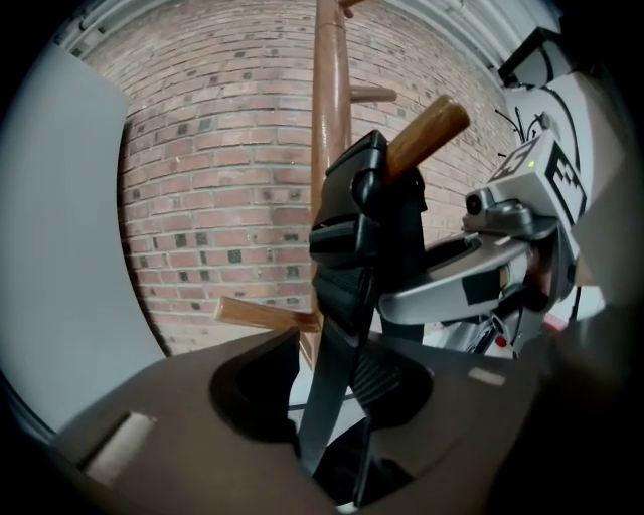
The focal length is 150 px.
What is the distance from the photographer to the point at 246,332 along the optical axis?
1.674 ft

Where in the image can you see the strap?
(337, 333)

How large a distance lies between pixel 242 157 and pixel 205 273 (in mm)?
369

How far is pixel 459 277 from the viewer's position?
0.200ft

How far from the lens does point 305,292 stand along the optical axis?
20.08 inches

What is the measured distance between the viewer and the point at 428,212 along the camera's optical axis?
524mm

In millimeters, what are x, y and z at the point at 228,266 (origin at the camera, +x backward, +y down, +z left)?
(-429, 29, 285)

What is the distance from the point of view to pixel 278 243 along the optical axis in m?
0.444

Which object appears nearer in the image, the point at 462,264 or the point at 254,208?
the point at 462,264

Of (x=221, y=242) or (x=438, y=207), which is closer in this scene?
(x=221, y=242)

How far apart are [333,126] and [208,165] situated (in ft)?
1.405

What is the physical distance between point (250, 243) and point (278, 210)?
0.129m

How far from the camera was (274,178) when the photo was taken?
1.272ft

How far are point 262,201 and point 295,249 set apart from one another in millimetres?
173

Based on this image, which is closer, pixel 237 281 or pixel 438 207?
pixel 237 281

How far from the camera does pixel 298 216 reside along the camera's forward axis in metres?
0.434

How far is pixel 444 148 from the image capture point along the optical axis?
0.459 meters

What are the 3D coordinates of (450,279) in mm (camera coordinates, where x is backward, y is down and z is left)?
(-64, 12, -67)
